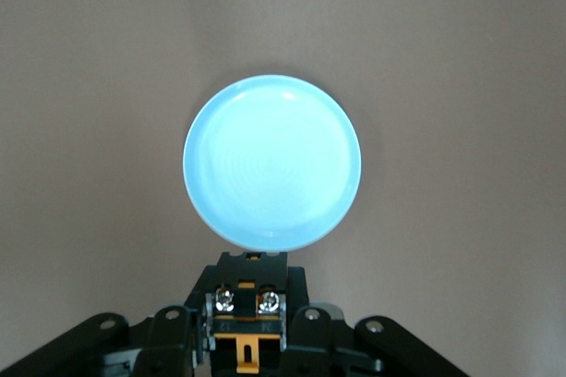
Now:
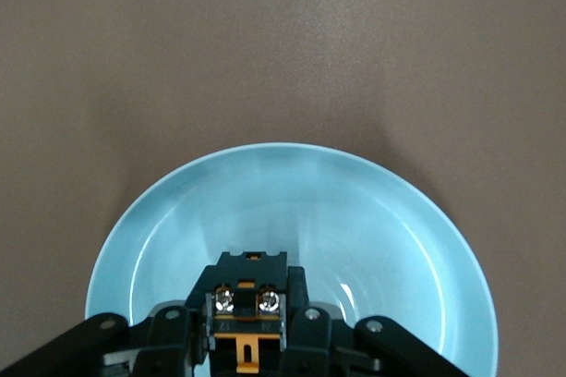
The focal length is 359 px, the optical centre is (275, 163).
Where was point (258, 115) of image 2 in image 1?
[255, 67]
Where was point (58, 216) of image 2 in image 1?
[160, 121]
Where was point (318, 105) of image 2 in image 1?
[281, 61]
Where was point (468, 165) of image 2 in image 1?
[348, 84]
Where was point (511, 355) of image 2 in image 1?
[374, 170]
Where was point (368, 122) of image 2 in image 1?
[304, 67]
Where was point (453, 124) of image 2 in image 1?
[341, 66]
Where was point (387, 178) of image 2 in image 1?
[312, 90]
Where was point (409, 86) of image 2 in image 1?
[320, 50]
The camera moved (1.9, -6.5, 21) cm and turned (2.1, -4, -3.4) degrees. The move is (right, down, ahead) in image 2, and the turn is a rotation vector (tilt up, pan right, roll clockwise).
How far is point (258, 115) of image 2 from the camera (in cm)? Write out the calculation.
Same point in image 1: (255, 67)
Lens distortion: small
Corrected for the turn = (255, 67) rotated by (-2.1, 4, 3.4) degrees = (285, 81)
Disparity in y = 81 - 115 = -34 px
Pixels from centre = 81 - 163 = -82 px
Depth = (focal length * move down - pixels from centre * move ahead) / disparity = (359 * (-6.5) - (-82) * 21) / (-34) = (-2333.5 - (-1722)) / (-34) = -611.5 / (-34) = 18.0 cm
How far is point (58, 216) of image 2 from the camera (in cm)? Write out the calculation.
Same point in image 1: (160, 121)
Lens distortion: small
Corrected for the turn = (160, 121) rotated by (-2.1, 4, 3.4) degrees = (190, 129)
Disparity in x = 190 - 58 = 132 px
Pixels from centre = 190 - 275 = -85 px
Depth = (focal length * move right - pixels from centre * move ahead) / disparity = (359 * 1.9 - (-85) * 21) / 132 = (682.1 - (-1785)) / 132 = 2467.1 / 132 = 18.7 cm
